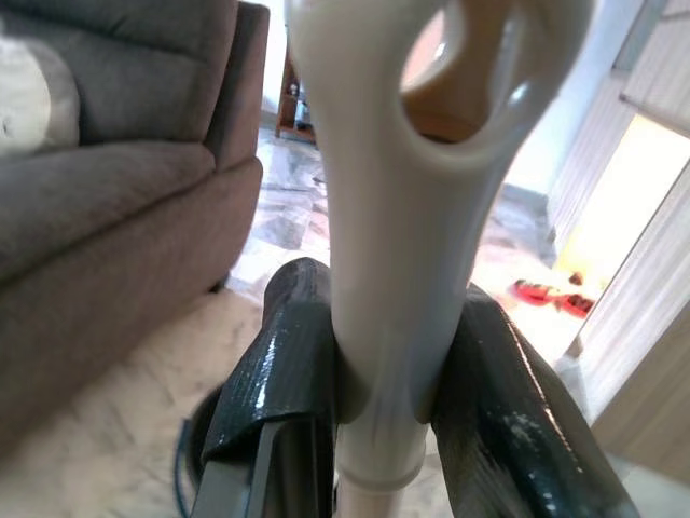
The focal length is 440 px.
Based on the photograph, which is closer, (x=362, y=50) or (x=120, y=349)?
(x=362, y=50)

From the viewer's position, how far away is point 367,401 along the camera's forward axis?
0.075 meters

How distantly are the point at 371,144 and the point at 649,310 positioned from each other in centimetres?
126.1

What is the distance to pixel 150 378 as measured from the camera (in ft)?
3.437

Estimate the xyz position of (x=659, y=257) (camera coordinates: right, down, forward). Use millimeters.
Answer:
(812, -1, 1137)

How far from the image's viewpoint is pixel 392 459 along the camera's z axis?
0.094 metres

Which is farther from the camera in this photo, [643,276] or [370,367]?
[643,276]

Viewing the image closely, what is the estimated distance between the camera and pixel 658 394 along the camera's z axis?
3.331 ft

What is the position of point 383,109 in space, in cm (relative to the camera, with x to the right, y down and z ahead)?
(0.6, -2.4, 7.0)

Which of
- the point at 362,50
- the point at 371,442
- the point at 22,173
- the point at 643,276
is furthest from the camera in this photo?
the point at 643,276

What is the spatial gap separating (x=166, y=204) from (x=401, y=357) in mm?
896

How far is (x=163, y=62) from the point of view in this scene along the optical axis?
87.7 cm

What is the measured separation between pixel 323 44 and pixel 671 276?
125.5cm

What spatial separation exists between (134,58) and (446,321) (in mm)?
1012

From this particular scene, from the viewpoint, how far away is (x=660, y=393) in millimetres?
1013

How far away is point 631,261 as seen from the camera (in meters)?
1.273

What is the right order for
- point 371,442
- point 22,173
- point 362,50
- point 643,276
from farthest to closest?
point 643,276 > point 22,173 > point 371,442 > point 362,50

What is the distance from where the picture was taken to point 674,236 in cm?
110.3

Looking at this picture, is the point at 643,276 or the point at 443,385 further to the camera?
the point at 643,276

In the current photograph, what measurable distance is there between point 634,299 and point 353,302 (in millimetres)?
1364

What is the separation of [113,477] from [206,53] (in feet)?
2.824

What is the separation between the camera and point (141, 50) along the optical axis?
879mm

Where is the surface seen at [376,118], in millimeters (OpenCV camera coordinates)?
(5, -23, 72)
